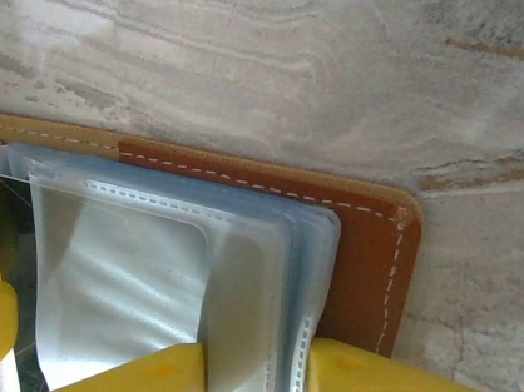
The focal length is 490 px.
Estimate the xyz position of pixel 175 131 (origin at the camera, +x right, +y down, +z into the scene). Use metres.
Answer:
(-0.016, -0.012, 0.092)

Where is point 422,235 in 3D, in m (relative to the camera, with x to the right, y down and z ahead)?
(0.027, 0.006, 0.083)

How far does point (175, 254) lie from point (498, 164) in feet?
0.18

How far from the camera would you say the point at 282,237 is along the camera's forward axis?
79 mm

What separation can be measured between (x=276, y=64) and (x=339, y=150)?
0.058ft

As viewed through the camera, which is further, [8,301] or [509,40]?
[8,301]

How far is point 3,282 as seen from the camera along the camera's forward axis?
9.9 cm

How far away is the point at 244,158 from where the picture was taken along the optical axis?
89 millimetres

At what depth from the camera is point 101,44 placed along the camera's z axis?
0.295 feet

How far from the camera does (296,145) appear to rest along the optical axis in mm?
84

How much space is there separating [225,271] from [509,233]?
4.6cm

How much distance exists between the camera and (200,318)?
88 mm

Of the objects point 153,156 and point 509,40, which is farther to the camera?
point 153,156

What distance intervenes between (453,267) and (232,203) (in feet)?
0.13

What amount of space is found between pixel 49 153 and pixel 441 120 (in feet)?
0.25

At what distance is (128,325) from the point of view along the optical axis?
9.7 centimetres

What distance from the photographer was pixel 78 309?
0.10 meters

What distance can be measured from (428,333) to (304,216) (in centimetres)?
3.2

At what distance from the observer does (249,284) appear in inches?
3.23

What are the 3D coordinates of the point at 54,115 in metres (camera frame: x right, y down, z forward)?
(-0.043, -0.017, 0.100)
